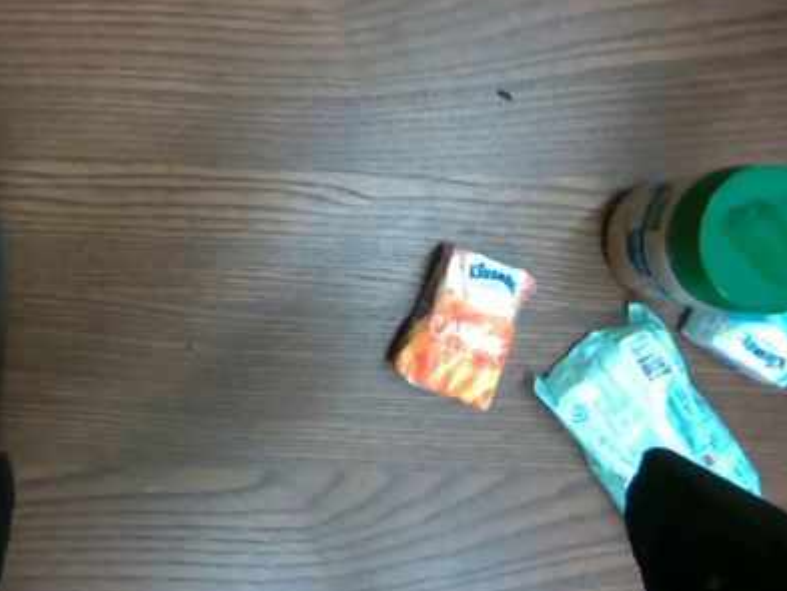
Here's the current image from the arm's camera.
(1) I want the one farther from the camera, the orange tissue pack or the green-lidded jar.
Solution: orange tissue pack
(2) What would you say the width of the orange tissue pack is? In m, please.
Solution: 0.049
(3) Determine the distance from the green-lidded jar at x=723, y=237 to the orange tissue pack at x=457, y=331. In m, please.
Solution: 0.124
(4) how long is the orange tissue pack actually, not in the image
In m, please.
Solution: 0.072
